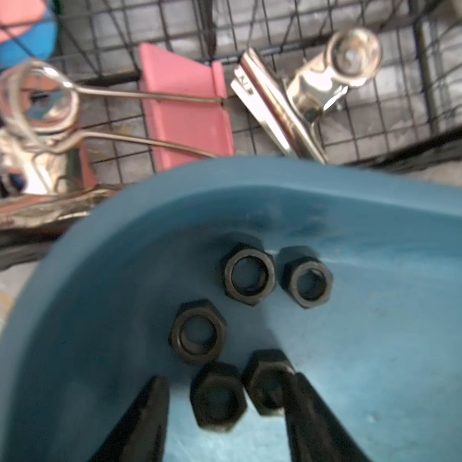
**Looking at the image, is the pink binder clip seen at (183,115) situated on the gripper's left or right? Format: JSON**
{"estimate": "left"}

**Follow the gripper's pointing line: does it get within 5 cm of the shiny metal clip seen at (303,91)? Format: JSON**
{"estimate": false}

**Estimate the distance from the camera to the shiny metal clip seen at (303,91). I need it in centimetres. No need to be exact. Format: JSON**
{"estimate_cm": 10}

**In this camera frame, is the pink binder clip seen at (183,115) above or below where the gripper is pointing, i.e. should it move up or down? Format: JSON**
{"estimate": "up"}

